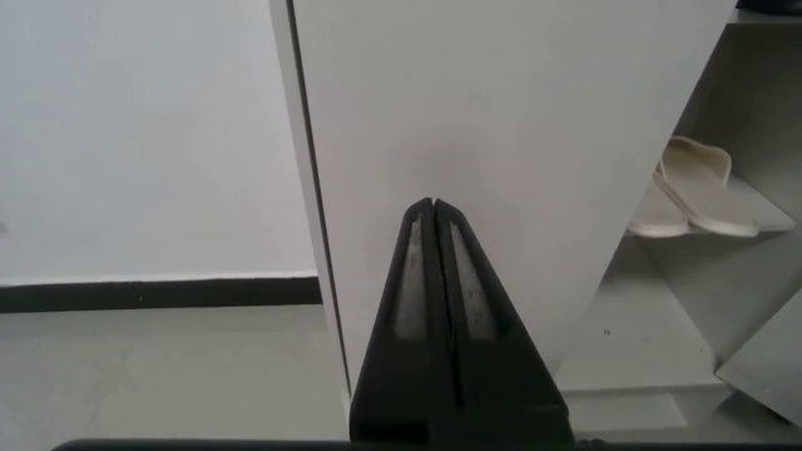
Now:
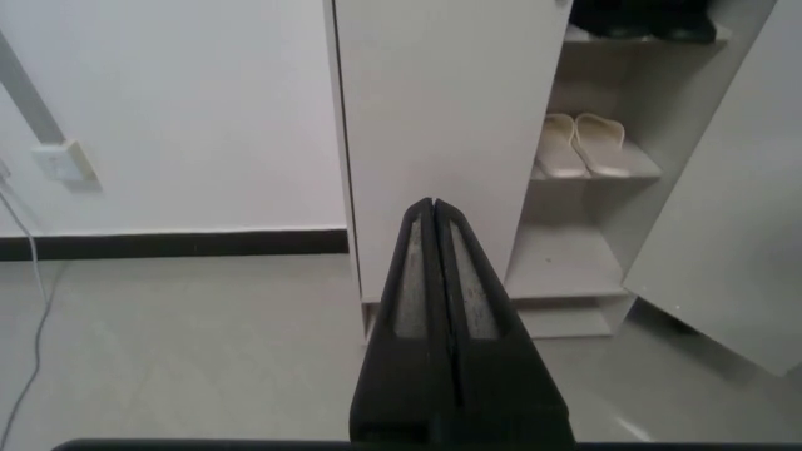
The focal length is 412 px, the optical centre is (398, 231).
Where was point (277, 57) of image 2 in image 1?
[228, 51]
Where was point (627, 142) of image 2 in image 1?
[731, 176]
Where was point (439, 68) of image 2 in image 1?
[480, 66]
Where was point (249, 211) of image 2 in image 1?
[205, 255]
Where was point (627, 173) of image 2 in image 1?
[752, 230]
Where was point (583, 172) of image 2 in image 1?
[683, 228]
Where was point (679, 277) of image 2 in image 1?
out of view
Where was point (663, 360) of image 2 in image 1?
out of view
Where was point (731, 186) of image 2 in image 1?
out of view
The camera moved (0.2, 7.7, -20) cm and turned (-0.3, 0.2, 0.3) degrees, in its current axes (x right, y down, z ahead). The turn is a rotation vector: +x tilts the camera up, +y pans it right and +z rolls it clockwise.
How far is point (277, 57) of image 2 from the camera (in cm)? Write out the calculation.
Match in image 1: (228, 51)
Lens distortion: small
Corrected for the turn = (228, 51) rotated by (0.3, -0.2, -0.3) degrees = (225, 49)
Parallax in x = 225 − 277 = -52 px
Pixels from centre = 225 − 398 = -173 px
Depth = (focal length × move right − pixels from centre × move ahead) / parallax = (412 × 0.2 − (-173) × (-20)) / (-52) = (82.4 − 3460) / (-52) = -3377.6 / (-52) = 65.0 cm
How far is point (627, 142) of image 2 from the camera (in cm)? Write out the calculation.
Match in image 1: (731, 176)
Lens distortion: small
Corrected for the turn = (731, 176) rotated by (0.3, -0.2, -0.3) degrees = (729, 172)
Parallax in x = 729 − 627 = 102 px
Pixels from centre = 729 − 398 = 331 px
Depth = (focal length × move right − pixels from centre × move ahead) / parallax = (412 × 0.2 − 331 × (-20)) / 102 = (82.4 − (-6620)) / 102 = 6702.4 / 102 = 65.7 cm
